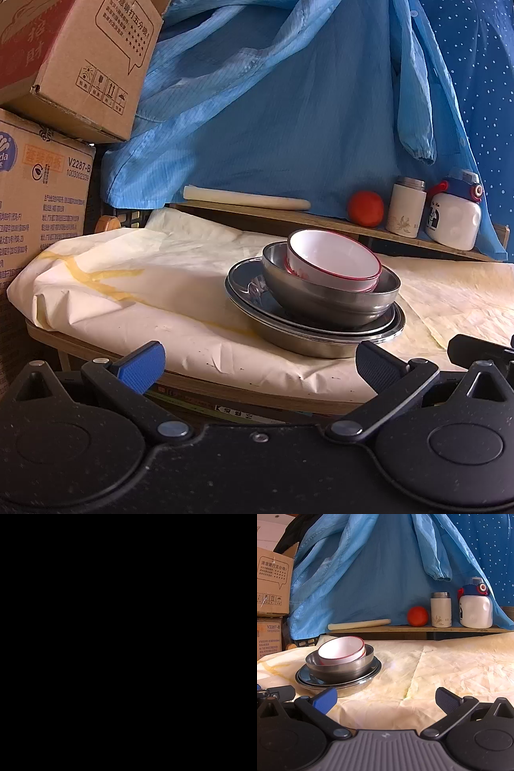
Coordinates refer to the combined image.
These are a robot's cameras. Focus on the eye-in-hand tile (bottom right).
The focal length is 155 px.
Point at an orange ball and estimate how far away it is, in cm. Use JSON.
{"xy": [417, 615], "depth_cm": 48.1}
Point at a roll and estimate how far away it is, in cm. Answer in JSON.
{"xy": [359, 624], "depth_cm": 55.3}
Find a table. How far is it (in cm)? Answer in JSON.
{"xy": [467, 664], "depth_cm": 31.9}
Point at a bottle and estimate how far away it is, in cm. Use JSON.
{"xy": [475, 608], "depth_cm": 38.6}
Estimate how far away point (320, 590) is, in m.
0.469
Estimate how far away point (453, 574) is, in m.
0.472
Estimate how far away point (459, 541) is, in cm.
38.0
